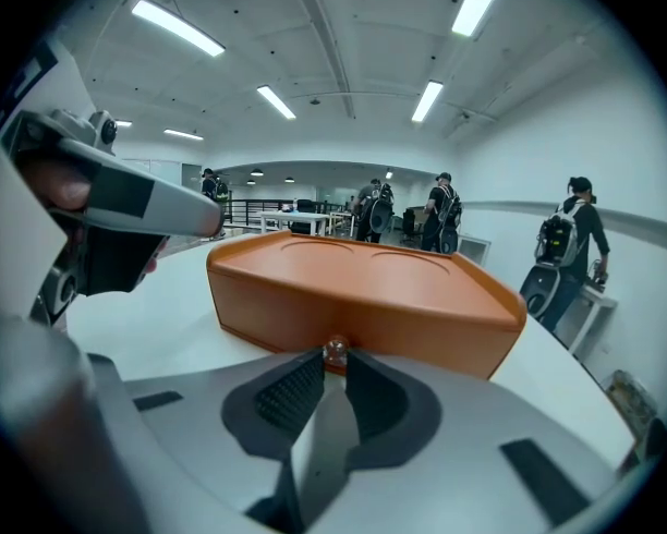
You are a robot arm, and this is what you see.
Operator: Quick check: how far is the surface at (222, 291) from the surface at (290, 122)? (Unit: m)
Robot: 5.18
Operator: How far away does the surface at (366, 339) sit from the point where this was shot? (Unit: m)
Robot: 0.11
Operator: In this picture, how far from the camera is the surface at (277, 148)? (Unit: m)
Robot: 3.85
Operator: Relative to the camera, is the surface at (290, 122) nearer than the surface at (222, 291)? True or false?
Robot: false
